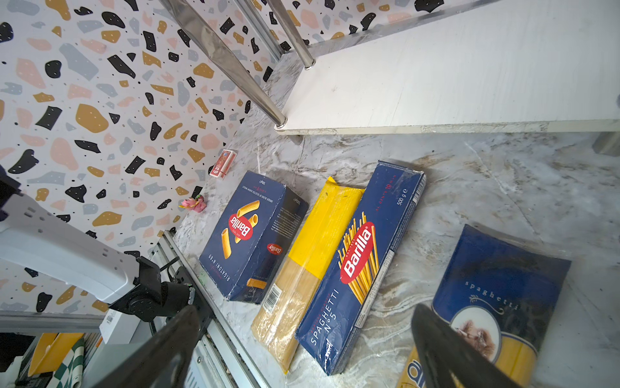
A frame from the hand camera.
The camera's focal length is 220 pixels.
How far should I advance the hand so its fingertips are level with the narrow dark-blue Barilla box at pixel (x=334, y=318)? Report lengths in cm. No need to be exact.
Around 11 cm forward.
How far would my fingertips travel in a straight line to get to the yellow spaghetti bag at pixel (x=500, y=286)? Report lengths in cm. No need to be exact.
The yellow spaghetti bag at pixel (x=500, y=286) is 22 cm away.
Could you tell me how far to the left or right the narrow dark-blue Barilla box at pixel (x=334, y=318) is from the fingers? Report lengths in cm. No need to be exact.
Roughly 4 cm right for the narrow dark-blue Barilla box at pixel (x=334, y=318).
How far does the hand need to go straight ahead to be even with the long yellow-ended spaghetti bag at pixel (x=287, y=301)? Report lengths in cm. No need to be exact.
I'd say 17 cm.
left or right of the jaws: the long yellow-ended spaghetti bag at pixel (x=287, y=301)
My answer: left.
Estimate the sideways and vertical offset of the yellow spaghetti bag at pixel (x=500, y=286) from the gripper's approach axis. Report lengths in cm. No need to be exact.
The sideways and vertical offset from the gripper's axis to the yellow spaghetti bag at pixel (x=500, y=286) is 19 cm right and 8 cm down.
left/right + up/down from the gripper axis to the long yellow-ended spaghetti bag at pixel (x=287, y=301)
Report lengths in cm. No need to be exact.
The sideways and vertical offset from the gripper's axis to the long yellow-ended spaghetti bag at pixel (x=287, y=301) is 3 cm left and 20 cm down.
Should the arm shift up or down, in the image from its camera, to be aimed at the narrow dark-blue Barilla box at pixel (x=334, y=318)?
Down.
